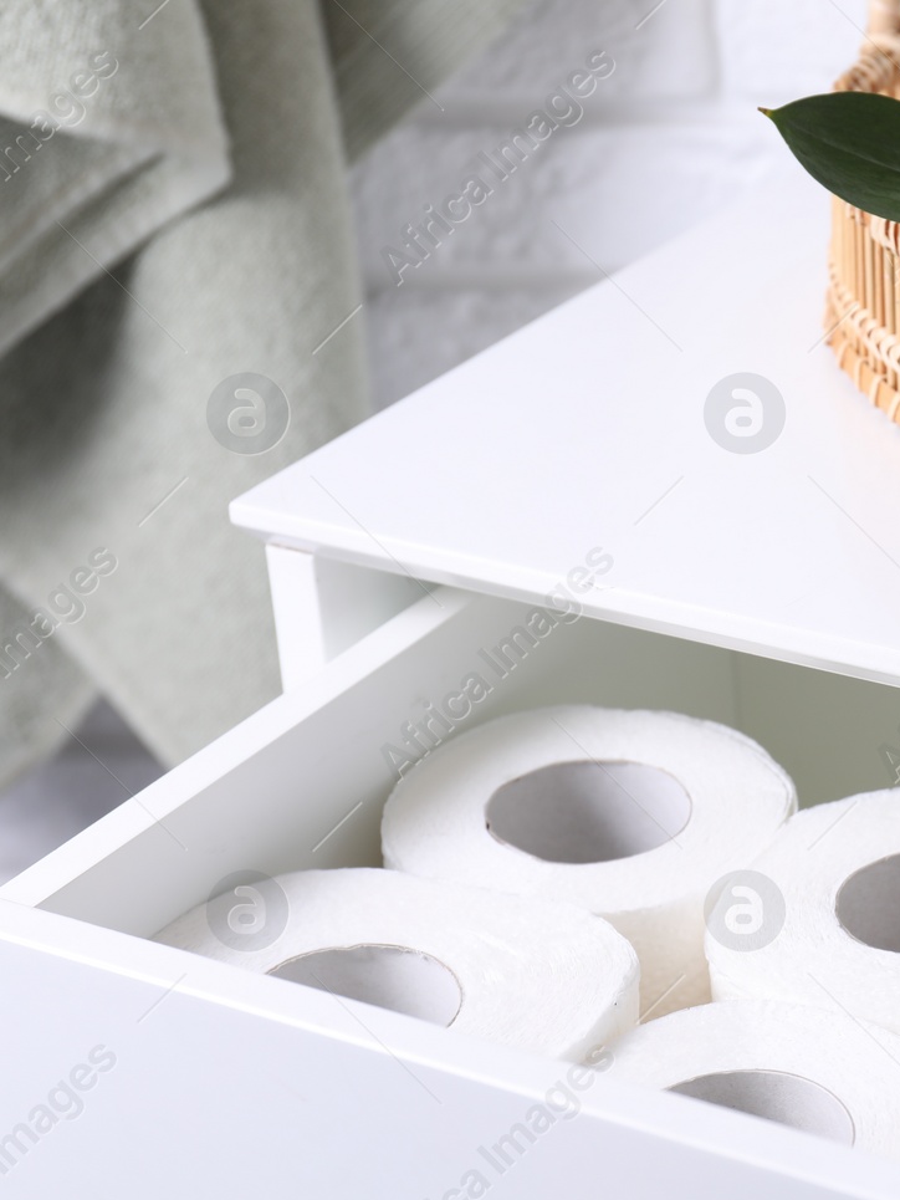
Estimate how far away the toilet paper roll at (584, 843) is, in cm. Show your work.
Edges: (385, 804), (709, 996)
Physical span ≈ 8.5 cm
Apparent span = √((709 - 385)² + (996 - 804)²) = 377 px
Focal length ≈ 5130 px
Depth = focal length × physical span / apparent span = 5130 × 8.5 / 377 = 115.7 cm
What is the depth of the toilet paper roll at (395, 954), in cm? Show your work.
Edges: (197, 906), (635, 1024)
Physical span ≈ 9.7 cm
Apparent span = √((635 - 197)² + (1024 - 906)²) = 454 px
Depth = focal length × physical span / apparent span = 5130 × 9.7 / 454 = 109.6 cm
